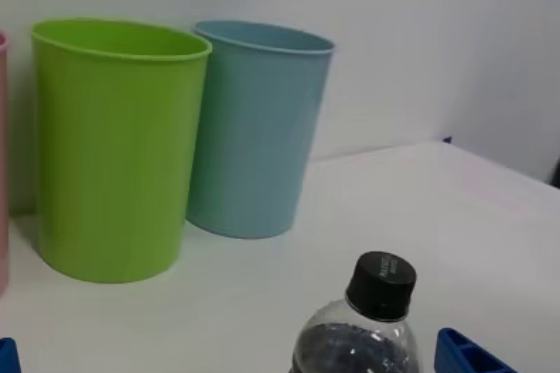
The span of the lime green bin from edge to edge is fourteen centimetres.
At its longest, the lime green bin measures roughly twenty-six centimetres.
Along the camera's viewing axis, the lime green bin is forty-six centimetres out.
